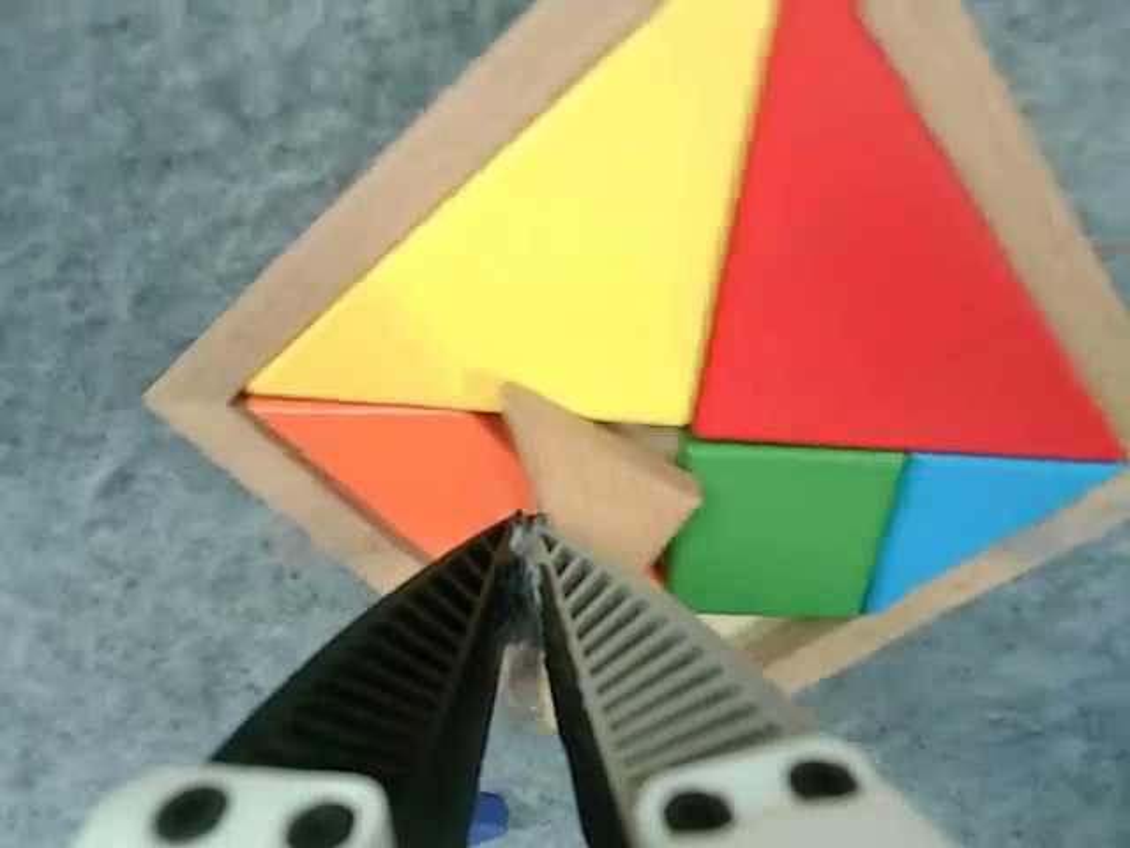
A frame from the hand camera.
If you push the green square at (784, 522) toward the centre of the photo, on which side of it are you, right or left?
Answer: Right
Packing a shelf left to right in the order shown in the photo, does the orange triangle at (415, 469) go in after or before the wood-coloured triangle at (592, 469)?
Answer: Before
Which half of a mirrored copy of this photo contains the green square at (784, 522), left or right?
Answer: Left
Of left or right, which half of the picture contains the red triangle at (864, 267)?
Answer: Right
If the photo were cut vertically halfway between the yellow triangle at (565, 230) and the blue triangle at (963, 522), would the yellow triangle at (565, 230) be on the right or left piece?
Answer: Left
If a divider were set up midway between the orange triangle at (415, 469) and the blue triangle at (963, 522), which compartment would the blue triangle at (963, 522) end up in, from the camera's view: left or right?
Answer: Right
